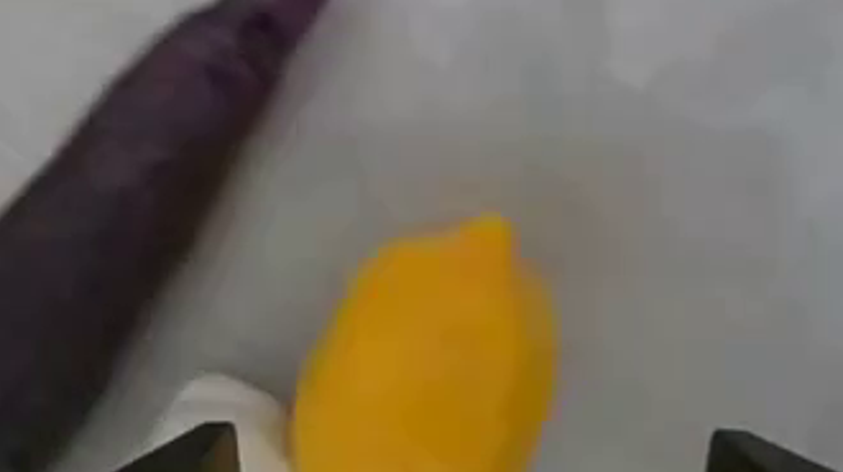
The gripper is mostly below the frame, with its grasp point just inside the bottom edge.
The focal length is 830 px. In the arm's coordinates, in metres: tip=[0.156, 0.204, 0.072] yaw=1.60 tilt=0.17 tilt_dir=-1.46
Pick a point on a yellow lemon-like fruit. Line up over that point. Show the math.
Yellow lemon-like fruit: pixel (425, 389)
Where the gripper would land: (498, 331)
Error right in the picture: about -0.012 m
Error up in the picture: about -0.010 m
Picture right, in the arm's axes = (cos(yaw), sin(yaw)) = (cos(1.60), sin(1.60)) = (-0.029, 1.000)
Picture up, in the arm's axes = (-sin(yaw), cos(yaw)) = (-1.000, -0.029)
Move = error right * picture right + error up * picture up = -0.012 * (-0.029, 1.000) + (-0.010) * (-1.000, -0.029) = (0.010, -0.012) m
New position = tip + move = (0.156, 0.204) + (0.010, -0.012) = (0.166, 0.192) m
Distance to move = sqrt(0.010^2 + (-0.012)^2) = 0.016 m
Lined up already (within 0.02 m)? 0.016 < 0.02, so yes
